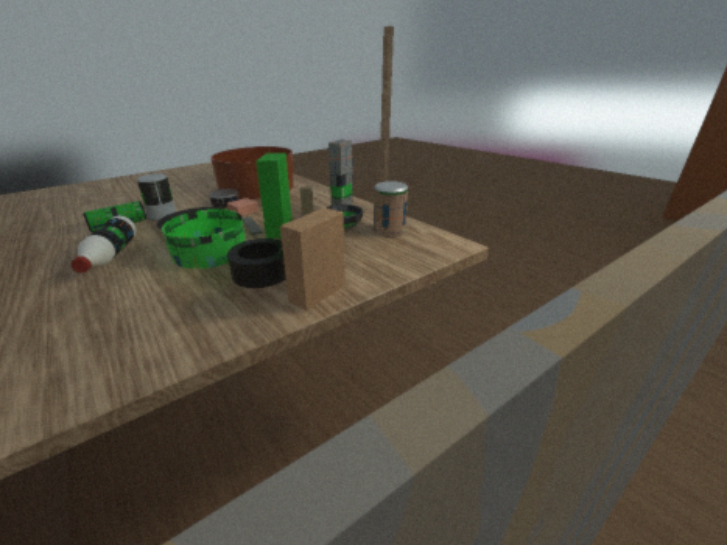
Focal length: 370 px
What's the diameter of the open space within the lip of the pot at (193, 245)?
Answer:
6.2 inches.
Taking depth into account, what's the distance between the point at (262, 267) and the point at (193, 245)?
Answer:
6.4 inches.
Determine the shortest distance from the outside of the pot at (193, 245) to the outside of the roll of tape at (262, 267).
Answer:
1.1 inches.
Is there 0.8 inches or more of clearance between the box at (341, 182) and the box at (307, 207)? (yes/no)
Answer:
Yes.
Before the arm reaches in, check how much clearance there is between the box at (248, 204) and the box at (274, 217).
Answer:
5.1 inches.
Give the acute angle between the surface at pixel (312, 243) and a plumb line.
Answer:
0°.
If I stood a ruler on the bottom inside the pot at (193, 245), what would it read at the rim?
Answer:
2.4 inches.
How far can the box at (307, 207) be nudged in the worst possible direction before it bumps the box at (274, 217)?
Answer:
2.3 inches.
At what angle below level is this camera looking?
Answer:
29°.
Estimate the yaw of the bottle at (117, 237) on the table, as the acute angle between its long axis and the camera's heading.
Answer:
9°.
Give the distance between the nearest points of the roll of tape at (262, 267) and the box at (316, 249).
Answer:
2.4 inches.
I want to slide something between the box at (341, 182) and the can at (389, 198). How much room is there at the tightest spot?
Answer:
4.4 inches.
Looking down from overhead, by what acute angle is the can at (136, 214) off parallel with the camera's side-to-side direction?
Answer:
41°.
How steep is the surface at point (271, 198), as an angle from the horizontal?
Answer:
89°.
